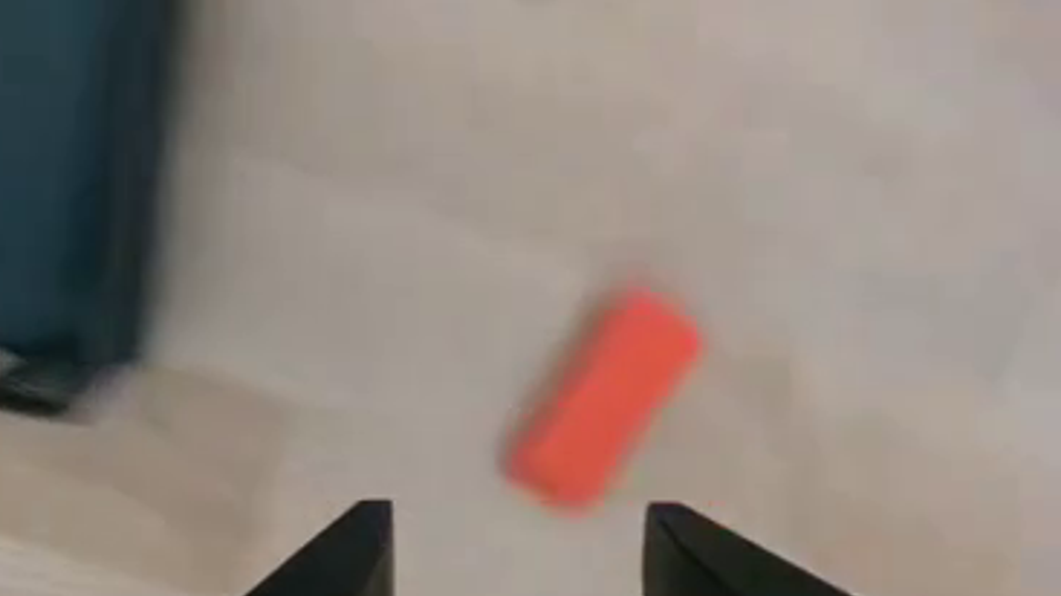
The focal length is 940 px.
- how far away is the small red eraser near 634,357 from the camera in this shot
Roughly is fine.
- Approximately 21 cm.
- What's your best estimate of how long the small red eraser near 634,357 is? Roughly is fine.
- Roughly 5 cm.
